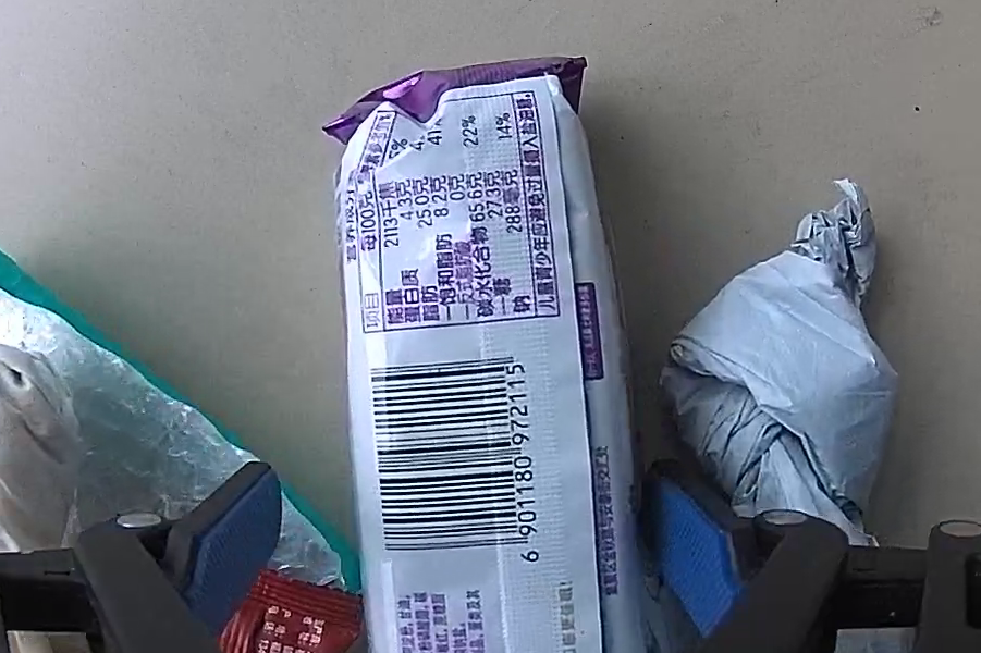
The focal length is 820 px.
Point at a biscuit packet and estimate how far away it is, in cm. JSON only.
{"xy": [470, 386], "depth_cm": 12.9}
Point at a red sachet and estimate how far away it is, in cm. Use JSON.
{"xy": [291, 631], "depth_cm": 16.1}
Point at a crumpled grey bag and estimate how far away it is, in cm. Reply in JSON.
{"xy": [786, 386], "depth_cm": 14.1}
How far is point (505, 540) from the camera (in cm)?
12.5
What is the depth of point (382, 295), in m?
0.133
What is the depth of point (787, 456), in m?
0.140
